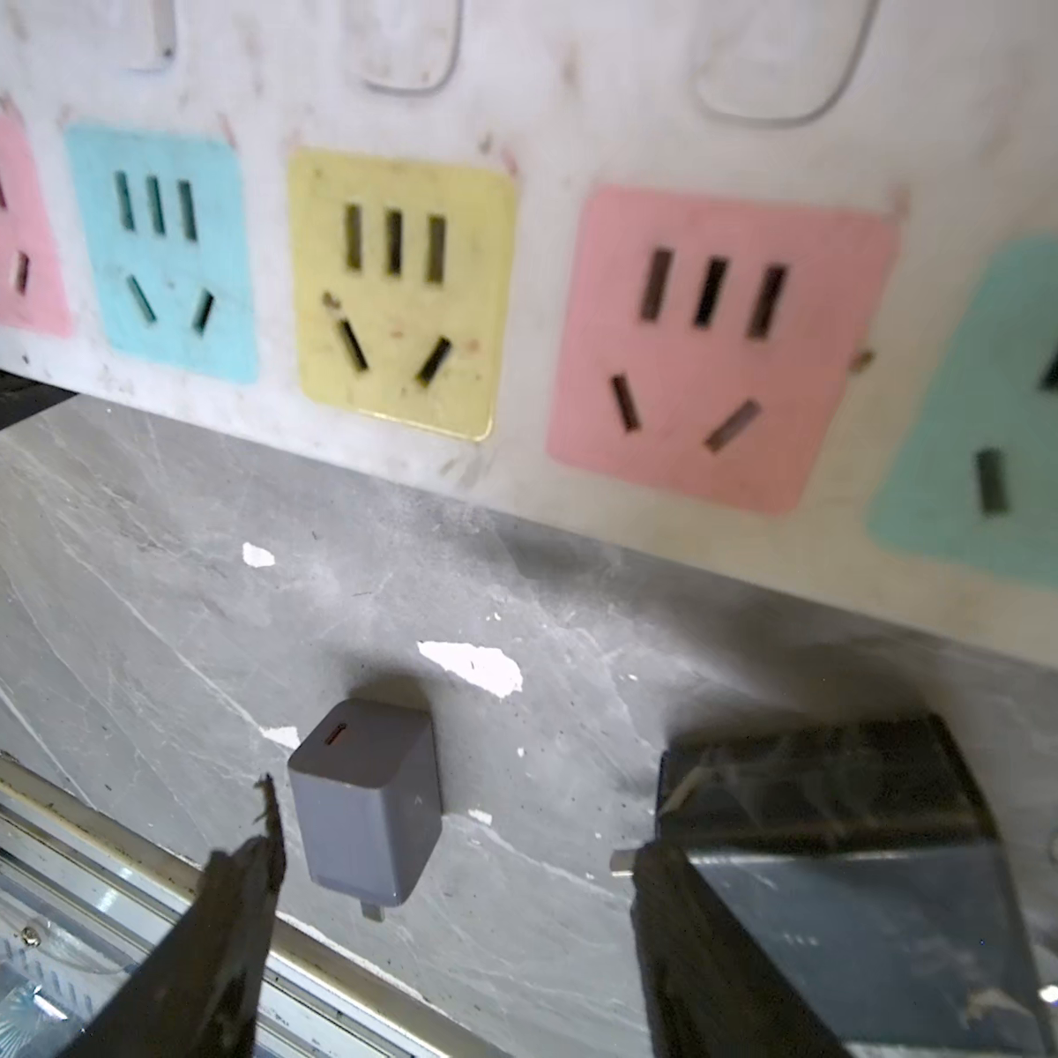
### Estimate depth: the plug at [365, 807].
From where the picture was taken, the plug at [365, 807] is about 0.133 m away.

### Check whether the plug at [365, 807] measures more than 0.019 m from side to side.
Yes

